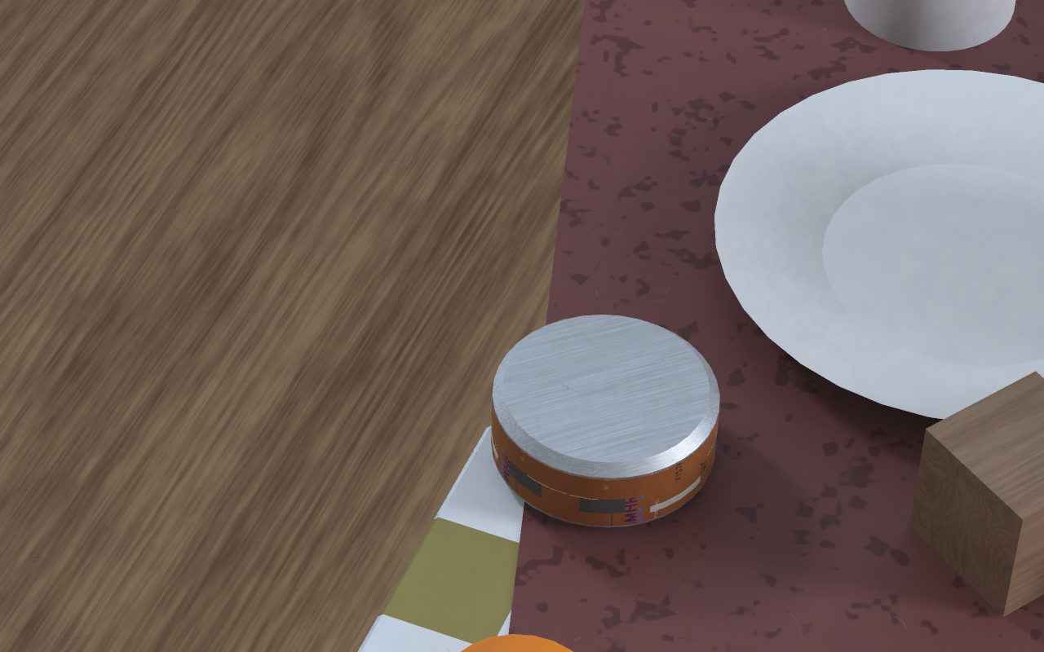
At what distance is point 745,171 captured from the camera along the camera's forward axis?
4.245ft

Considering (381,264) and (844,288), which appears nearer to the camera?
(844,288)

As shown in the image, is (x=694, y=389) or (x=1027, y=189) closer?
(x=694, y=389)

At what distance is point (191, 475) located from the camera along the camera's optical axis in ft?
7.682

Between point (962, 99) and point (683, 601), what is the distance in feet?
0.972

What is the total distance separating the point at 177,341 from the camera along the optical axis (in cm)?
244.1

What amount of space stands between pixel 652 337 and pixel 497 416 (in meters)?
0.070

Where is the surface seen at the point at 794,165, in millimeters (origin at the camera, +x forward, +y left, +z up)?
(1304, -112, 66)

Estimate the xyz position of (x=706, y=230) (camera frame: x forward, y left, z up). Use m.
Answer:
(1.293, -0.075, 0.039)

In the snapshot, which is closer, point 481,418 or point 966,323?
point 966,323

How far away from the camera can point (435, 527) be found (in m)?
1.174

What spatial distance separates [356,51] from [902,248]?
145.6 centimetres

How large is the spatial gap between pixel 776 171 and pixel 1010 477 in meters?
0.220

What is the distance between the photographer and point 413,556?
1166mm

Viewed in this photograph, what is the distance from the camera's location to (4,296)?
8.109 ft

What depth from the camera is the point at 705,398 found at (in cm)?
117.6

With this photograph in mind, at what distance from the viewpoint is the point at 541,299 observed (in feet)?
8.147

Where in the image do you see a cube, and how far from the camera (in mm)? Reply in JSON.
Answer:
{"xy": [988, 494], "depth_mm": 1125}
